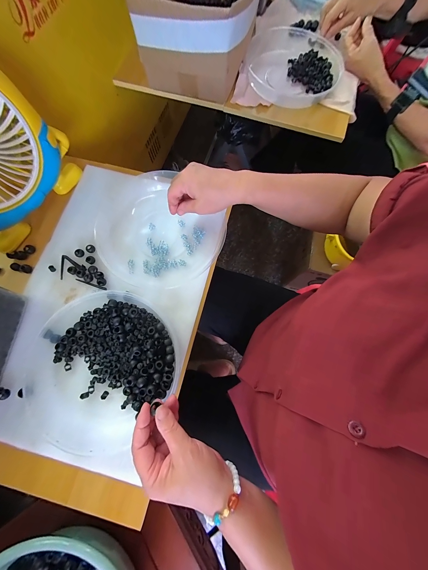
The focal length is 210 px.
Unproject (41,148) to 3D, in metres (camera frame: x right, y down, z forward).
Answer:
(-0.316, -0.251, 0.384)

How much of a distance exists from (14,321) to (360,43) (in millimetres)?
1103

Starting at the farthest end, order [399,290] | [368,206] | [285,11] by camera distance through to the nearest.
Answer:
[285,11] > [368,206] > [399,290]

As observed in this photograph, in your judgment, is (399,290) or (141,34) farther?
(141,34)

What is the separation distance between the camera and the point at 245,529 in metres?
0.23

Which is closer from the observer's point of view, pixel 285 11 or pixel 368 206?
pixel 368 206

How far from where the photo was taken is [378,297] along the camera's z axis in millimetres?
220

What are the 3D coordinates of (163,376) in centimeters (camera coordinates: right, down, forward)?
(-7.8, 14.1, 32.3)

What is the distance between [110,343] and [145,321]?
0.226ft

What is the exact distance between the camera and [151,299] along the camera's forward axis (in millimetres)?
374

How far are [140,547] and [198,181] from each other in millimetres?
651

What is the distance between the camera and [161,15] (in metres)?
0.41

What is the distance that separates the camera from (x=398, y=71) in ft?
4.13

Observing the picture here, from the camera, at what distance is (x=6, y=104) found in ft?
1.07

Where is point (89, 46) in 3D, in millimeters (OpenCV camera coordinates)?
(-314, -603, 527)

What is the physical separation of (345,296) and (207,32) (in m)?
0.58

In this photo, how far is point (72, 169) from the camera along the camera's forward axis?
1.505 ft

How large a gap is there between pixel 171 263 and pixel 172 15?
0.49m

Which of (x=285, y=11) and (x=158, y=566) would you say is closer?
(x=158, y=566)

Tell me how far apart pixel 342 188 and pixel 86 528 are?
0.72m

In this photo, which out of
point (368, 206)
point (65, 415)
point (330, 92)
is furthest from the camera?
point (330, 92)

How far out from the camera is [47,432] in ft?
0.99

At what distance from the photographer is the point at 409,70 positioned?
1.25 m
